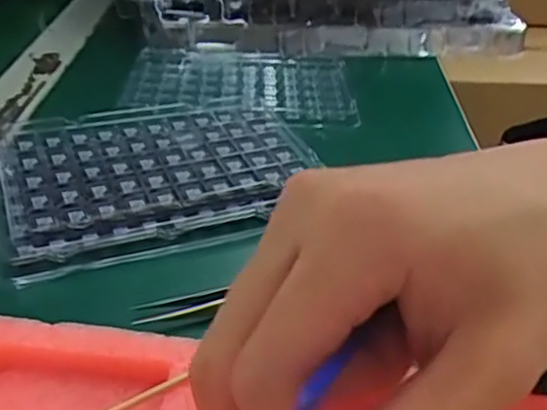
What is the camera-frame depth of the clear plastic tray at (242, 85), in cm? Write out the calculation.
Edges: (125, 82), (356, 102)
Actual size across the line of sight ≈ 17.0 cm
Size in pixels = sqrt((356 - 125)^2 + (102 - 82)^2) = 232 px
Focal length ≈ 690 px
Distance from the camera = focal length * actual size / size in pixels = 690 * 17.0 / 232 = 50.6 cm
